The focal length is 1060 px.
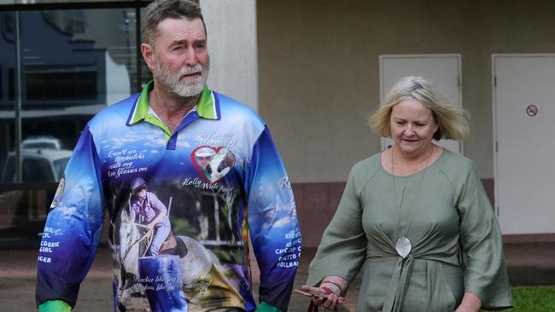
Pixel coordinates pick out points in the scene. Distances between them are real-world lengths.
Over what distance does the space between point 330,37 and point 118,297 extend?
380 inches

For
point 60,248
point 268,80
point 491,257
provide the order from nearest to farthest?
point 60,248 < point 491,257 < point 268,80

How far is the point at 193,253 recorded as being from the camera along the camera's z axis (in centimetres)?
345

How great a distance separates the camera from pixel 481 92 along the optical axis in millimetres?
13086

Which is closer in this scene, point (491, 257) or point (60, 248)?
point (60, 248)

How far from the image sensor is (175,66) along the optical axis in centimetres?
345

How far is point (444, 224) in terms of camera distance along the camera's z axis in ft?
14.0

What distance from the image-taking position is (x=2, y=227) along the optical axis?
13.9m

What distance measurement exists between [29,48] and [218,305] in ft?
36.2

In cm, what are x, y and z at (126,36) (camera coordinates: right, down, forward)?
(-196, -156, 1377)

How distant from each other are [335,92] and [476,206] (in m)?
8.72

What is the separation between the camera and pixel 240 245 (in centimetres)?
353

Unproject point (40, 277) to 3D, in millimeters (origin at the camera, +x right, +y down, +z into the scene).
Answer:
(-789, 405, 3520)

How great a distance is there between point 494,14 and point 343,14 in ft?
6.20

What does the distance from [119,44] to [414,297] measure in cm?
1006

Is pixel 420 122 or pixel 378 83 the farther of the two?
pixel 378 83

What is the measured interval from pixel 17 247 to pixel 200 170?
36.1ft

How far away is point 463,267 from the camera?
14.4 ft

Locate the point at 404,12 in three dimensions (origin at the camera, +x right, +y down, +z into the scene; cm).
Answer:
(156, -177, 1300)

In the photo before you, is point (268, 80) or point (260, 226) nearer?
point (260, 226)

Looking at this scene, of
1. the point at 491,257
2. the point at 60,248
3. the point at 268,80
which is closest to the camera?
the point at 60,248

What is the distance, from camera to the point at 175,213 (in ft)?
11.3

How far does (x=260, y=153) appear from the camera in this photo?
3.56 meters
